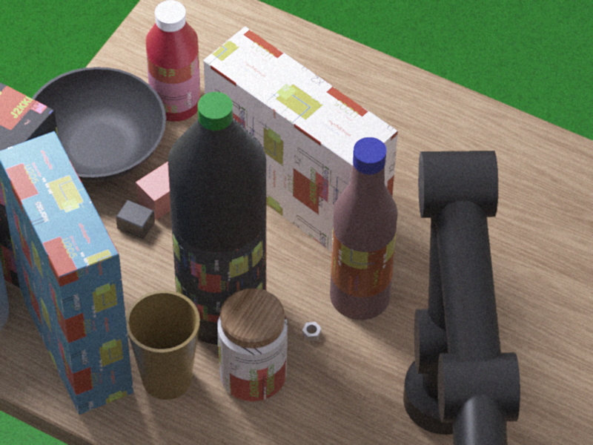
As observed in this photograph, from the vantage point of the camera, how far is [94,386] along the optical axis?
186.5 centimetres

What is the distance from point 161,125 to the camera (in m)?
2.047

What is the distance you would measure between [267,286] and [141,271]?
0.126 meters

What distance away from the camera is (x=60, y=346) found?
1.845 m

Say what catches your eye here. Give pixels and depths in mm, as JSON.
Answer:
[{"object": "box", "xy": [296, 129], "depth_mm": 1903}, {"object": "nut", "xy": [313, 327], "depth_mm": 1949}]

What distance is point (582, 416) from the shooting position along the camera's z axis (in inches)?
74.72

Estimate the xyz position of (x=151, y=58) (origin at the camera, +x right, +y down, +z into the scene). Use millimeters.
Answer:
(-148, -167, 2037)

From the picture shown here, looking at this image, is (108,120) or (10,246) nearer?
(10,246)

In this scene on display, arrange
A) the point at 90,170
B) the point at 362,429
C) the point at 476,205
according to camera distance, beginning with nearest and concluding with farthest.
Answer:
the point at 476,205
the point at 362,429
the point at 90,170

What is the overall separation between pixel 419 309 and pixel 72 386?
0.332 meters

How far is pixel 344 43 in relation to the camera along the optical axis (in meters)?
2.173

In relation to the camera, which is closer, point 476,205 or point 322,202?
point 476,205

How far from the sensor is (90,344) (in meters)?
1.808

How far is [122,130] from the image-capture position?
209.1 centimetres

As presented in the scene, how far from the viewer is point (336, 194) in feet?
6.323

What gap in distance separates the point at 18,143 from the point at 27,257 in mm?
106

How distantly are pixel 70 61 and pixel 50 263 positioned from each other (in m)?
1.549

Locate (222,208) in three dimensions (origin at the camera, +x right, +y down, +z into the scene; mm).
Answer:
(-65, -12, 1763)
